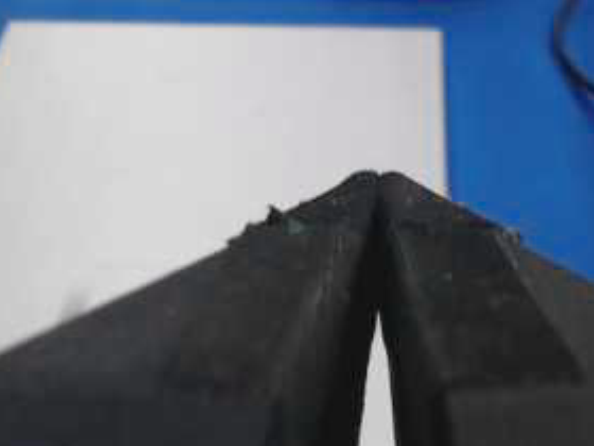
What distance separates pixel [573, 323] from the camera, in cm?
About 9.4 centimetres
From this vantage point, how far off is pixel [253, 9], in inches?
About 29.7 inches
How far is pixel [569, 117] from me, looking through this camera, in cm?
About 65.8 centimetres
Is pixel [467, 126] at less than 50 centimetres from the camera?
No
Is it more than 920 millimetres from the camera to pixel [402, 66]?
No
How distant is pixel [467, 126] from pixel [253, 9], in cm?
About 16.4 centimetres
